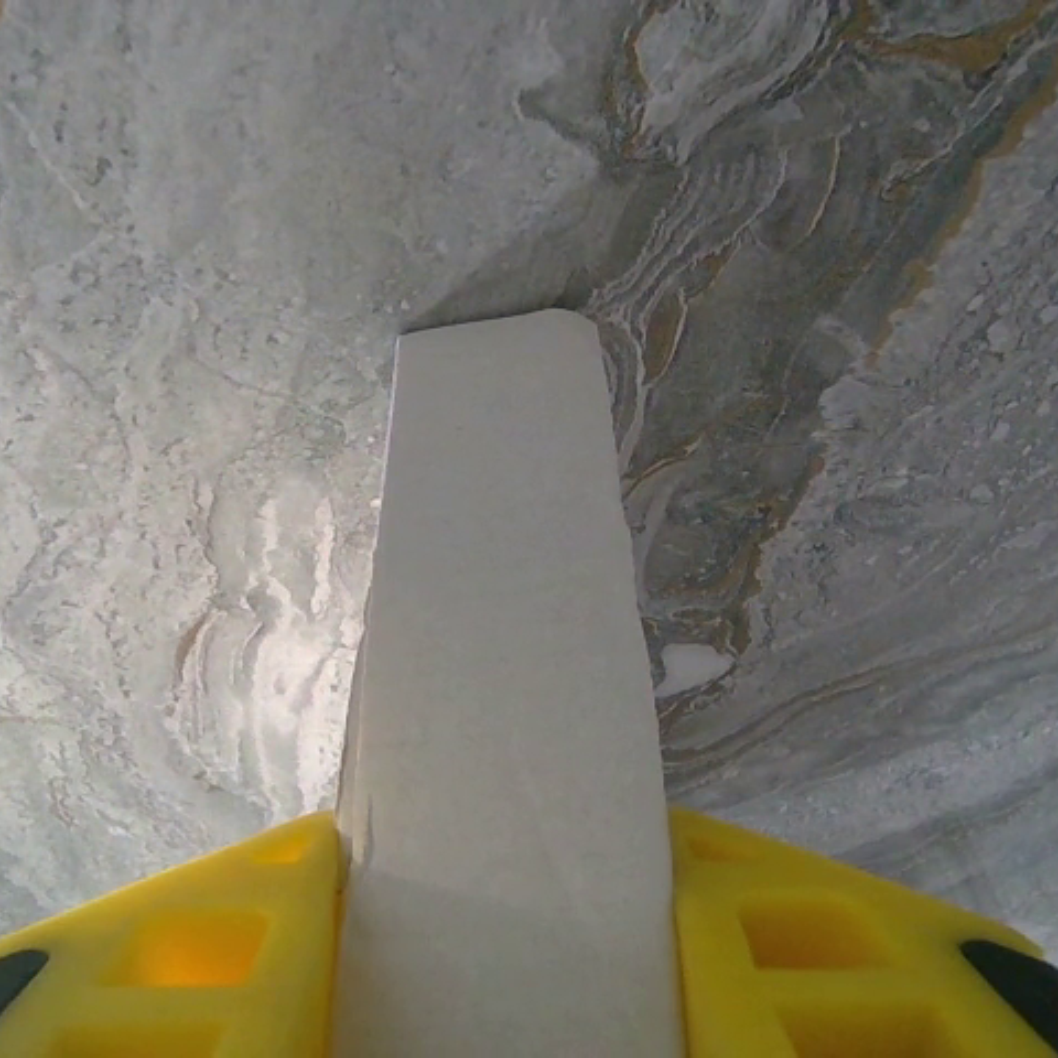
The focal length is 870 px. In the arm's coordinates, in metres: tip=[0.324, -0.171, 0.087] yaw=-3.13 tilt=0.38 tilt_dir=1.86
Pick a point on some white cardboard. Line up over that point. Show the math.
White cardboard: at (501, 803)
Where the gripper would land: (444, 419)
Error right in the image ≈ 0.001 m
Error up in the image ≈ 0.017 m, ignoring height (the point only appears below the landing spot because of the viewpoint)
Image right, in the arm's axes = (cos(yaw), sin(yaw)) = (cos(-3.13), sin(-3.13)) = (-1.000, -0.012)
Image up, in the arm's axes = (-sin(yaw), cos(yaw)) = (0.012, -1.000)
Move = error right × image right + error up × image up = 0.001 × (-1.000, -0.012) + 0.017 × (0.012, -1.000) = (-0.001, -0.017) m
Target = tip + move = (0.324, -0.171) + (-0.001, -0.017) = (0.323, -0.188) m
Length of the move = √((-0.001)² + (-0.017)²) = 0.017 m
Already lined up (within 0.02 m)? 0.017 < 0.02, so yes
